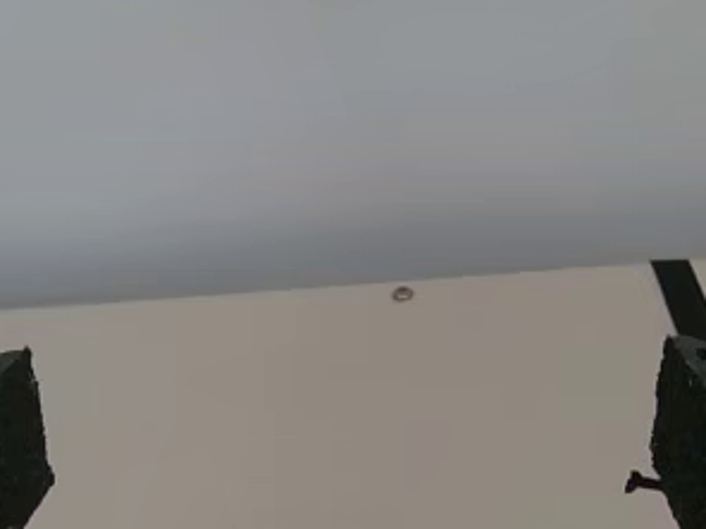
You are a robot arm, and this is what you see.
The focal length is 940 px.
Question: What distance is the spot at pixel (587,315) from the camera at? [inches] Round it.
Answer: 22 inches

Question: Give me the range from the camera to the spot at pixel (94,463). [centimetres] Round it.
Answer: 51 centimetres

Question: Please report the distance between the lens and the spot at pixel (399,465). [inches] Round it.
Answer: 18 inches

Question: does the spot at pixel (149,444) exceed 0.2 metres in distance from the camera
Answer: yes

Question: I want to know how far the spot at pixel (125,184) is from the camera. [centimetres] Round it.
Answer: 67 centimetres

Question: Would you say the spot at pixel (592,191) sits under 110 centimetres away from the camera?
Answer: yes

